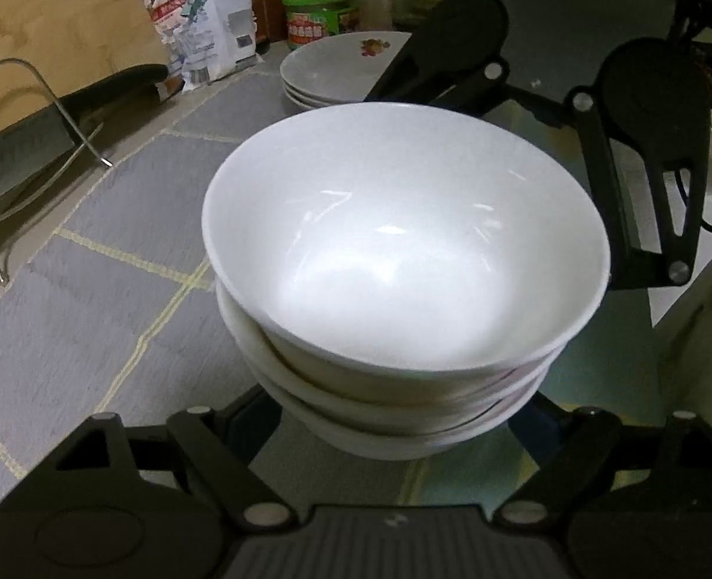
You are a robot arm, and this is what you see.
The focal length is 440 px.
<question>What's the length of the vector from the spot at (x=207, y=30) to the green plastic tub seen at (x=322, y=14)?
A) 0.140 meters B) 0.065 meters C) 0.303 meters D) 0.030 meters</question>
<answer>A</answer>
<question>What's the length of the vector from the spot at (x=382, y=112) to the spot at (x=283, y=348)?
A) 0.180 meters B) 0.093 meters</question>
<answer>B</answer>
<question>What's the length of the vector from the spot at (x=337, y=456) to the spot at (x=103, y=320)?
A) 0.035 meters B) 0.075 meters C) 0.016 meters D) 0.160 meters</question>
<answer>D</answer>
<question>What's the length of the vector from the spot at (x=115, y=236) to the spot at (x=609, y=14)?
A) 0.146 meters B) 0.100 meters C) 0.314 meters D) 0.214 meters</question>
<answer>C</answer>
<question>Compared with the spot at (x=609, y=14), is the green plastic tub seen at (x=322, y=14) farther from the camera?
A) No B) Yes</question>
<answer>B</answer>
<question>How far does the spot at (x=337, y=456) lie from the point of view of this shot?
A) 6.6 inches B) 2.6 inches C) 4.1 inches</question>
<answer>A</answer>
